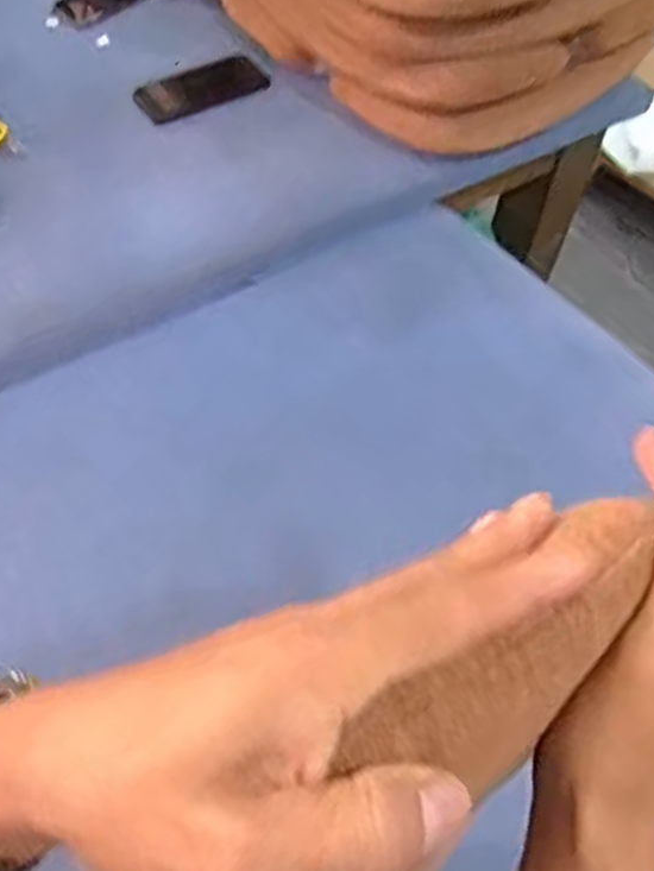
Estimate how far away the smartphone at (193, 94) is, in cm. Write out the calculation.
Opposite edges: (139, 109), (260, 69)
Real size across the line of sight ≈ 16.0 cm
Size in pixels = √((260 − 139)² + (109 − 69)²) = 127 px
Focal length ≈ 870 px
Depth = focal length × real size / size in pixels = 870 × 16.0 / 127 = 109.6 cm
